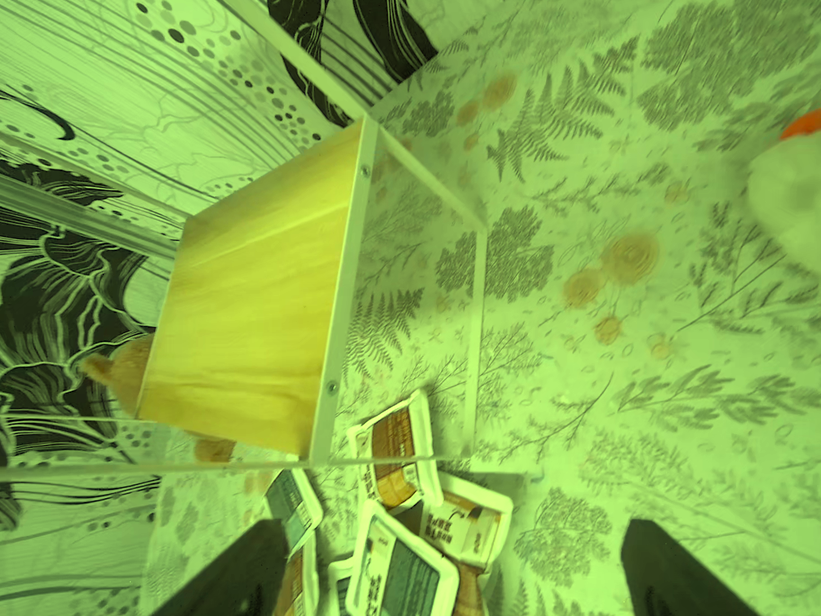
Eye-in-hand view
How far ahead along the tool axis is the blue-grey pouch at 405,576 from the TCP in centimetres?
12.2 cm
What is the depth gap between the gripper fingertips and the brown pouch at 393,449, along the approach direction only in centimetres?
19.6 cm
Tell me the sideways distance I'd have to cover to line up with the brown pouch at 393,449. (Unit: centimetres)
5.8 cm left
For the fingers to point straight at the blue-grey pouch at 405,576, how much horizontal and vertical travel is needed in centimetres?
4.1 cm left / 21.4 cm down
